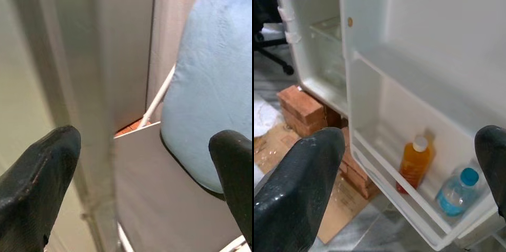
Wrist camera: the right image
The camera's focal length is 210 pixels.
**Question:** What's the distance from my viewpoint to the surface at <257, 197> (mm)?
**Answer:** 58 mm.

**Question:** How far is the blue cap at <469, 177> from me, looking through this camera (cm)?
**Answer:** 35.3 cm.

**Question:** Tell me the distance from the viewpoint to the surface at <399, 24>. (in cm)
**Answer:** 36.2 cm.

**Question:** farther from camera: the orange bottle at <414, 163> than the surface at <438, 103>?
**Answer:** Yes.

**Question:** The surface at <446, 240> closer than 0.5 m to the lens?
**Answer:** Yes.

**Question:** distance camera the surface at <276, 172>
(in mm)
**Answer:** 63 mm.

